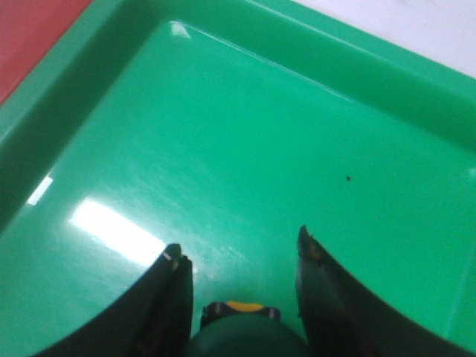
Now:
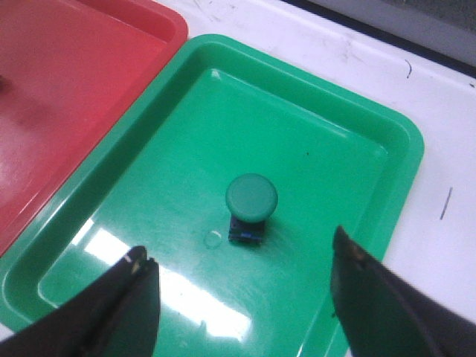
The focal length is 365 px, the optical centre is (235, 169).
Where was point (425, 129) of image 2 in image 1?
out of view
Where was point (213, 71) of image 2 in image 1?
[175, 24]
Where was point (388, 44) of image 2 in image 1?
out of view
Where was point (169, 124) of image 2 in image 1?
[94, 129]
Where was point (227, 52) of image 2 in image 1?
out of view
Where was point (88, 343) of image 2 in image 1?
on the gripper
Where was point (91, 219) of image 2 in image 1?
out of view
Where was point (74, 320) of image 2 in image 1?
on the gripper
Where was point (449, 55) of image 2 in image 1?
out of view
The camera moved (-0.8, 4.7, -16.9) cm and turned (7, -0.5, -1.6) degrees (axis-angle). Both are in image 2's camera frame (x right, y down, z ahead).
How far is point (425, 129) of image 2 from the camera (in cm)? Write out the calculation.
Match in image 1: out of view, so can't triangulate
Depth ≈ 38.6 cm
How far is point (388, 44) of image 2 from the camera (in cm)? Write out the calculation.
Match in image 1: out of view, so can't triangulate
Depth ≈ 43.8 cm
